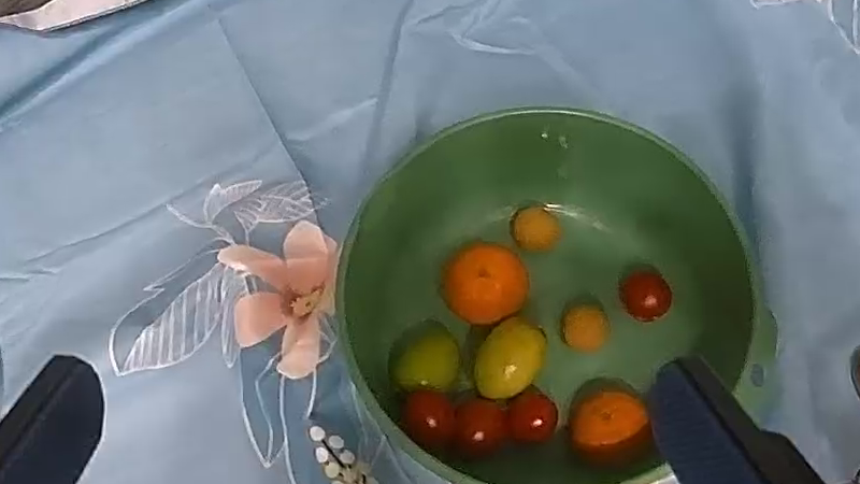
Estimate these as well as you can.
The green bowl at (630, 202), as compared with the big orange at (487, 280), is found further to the right in the image.
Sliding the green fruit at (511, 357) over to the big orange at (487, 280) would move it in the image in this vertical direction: up.
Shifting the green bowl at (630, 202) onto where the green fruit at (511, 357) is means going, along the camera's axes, 7.8 centimetres to the left, 7.7 centimetres down and 4.2 centimetres back.
